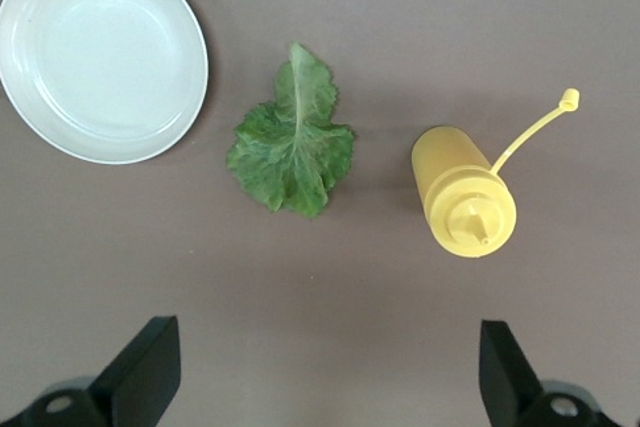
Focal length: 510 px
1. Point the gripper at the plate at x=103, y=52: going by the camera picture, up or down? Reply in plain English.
The gripper, to aim squarely at the plate, must move in the image up.
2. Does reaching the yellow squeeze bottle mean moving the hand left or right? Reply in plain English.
Measured against the claw, the yellow squeeze bottle lies right.
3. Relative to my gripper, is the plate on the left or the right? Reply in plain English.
Relative to the gripper, the plate is on the left.
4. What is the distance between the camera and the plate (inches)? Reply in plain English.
The estimated depth of the plate from the camera is 19.2 inches.
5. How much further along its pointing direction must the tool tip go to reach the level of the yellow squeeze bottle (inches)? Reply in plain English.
For the fingertips to be even with the yellow squeeze bottle, the arm must advance 7.3 inches.
